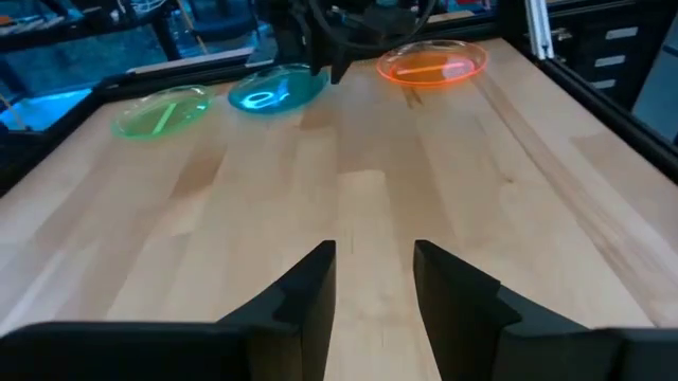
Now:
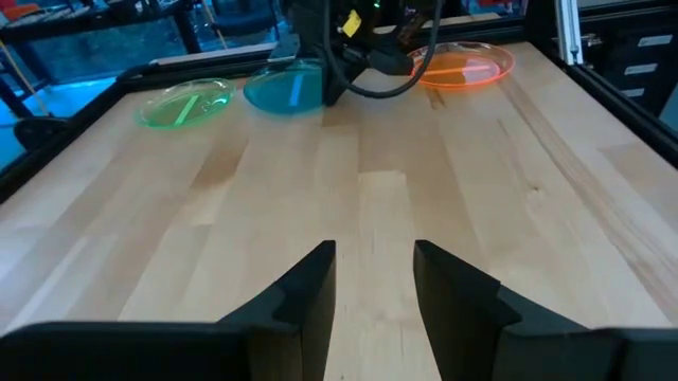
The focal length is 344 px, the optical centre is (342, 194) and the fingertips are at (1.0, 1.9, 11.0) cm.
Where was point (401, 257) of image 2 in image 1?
[381, 256]
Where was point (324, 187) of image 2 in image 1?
[304, 190]
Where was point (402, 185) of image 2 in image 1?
[381, 185]
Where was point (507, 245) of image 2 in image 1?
[485, 237]
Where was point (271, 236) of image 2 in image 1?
[252, 242]
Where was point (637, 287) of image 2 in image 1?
[606, 271]
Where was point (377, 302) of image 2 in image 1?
[356, 301]
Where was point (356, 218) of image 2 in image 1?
[336, 220]
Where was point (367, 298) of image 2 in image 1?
[346, 298]
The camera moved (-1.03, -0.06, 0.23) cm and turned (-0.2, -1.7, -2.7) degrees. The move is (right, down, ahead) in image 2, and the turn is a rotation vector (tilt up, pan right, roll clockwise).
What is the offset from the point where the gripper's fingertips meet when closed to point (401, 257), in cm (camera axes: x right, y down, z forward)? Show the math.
In image 1: (381, 256)
Lens distortion: small
With the camera's turn undone = (381, 256) rotated by (0.2, 1.7, 2.7) degrees = (388, 257)
Parallax in x = 388 - 401 = -13 px
Pixels from centre = 388 - 342 = 46 px
Depth = (focal length · move right - pixels from centre · move ahead) / parallax = (344 · (-1.03) - 46 · 0.23) / (-13) = (-354.32 - 10.58) / (-13) = -364.9 / (-13) = 28.1 cm
Right of the camera = (x - centre x) · depth / focal length = (401 - 342) · 28.1 / 344 = 4.8 cm
Down from the camera = (y - centre y) · depth / focal length = (257 - 194) · 28.1 / 344 = 5.1 cm
Offset = (right, down, depth) - fingertips = (4.8, 5.1, 28.1) - (1.0, 1.9, 11.0) = (3.8, 3.2, 17.1) cm
Is that point where the fingertips would close? no
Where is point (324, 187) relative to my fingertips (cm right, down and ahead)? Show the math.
In image 1: (304, 190)
Lens distortion: small
With the camera's turn undone = (304, 190) rotated by (0.2, 1.7, 2.7) degrees = (315, 187)
Parallax in x = 315 - 324 = -9 px, too small to triangulate
Depth ≈ 35.2 cm
Right of the camera = (x - centre x) · depth / focal length = (324 - 342) · 35.2 / 344 = -1.8 cm
Down from the camera = (y - centre y) · depth / focal length = (187 - 194) · 35.2 / 344 = -0.7 cm
Offset = (right, down, depth) - fingertips = (-1.8, -0.7, 35.2) - (1.0, 1.9, 11.0) = (-2.8, -2.6, 24.2) cm
Is that point where the fingertips would close? no
